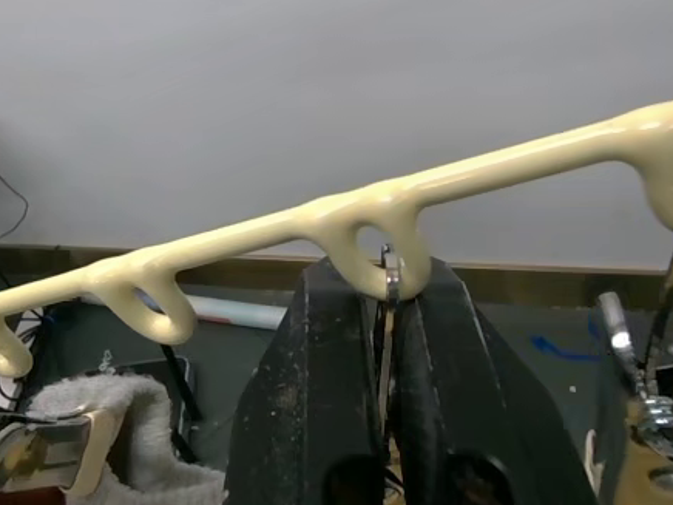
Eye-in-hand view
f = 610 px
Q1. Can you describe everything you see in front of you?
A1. A glossy cream-coloured rod with several rounded loops runs diagonally across the view, in front of a plain grey wall. Two black gripper fingers rise from the bottom centre, with a thin metal piece between them near one of the loops. On the dark surface behind are a fluffy white cloth, a white tube, a bit of blue material and some metal hardware.

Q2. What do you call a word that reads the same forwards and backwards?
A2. A palindrome

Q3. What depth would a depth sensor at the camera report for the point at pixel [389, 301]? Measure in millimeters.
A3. 79 millimetres.

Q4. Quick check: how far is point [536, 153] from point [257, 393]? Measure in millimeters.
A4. 44 millimetres.

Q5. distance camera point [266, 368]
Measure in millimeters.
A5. 72 millimetres.

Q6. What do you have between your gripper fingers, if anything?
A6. A thin, upright metal piece is between my black fingers.

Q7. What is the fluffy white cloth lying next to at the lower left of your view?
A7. A beige-framed object with a shiny face

